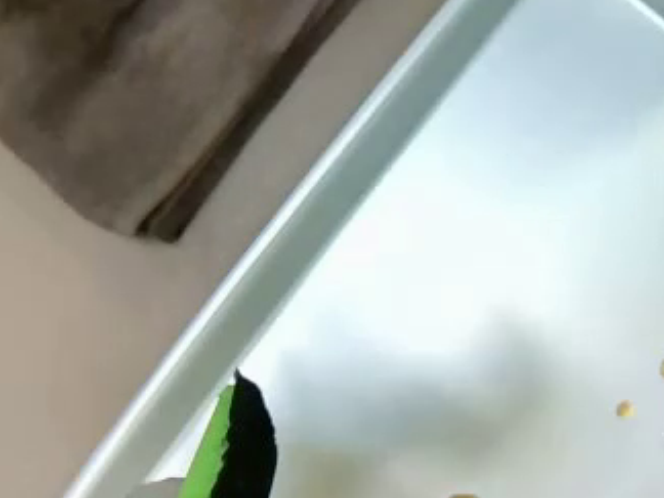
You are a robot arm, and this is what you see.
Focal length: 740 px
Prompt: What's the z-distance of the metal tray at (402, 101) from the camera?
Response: 23 cm

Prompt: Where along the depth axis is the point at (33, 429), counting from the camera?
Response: 25 cm

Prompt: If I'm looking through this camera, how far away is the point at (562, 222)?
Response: 25 cm

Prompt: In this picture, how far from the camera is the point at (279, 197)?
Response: 25 cm

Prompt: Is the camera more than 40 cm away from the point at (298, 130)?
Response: no

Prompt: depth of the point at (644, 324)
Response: 25 cm

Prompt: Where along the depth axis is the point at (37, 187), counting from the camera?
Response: 25 cm

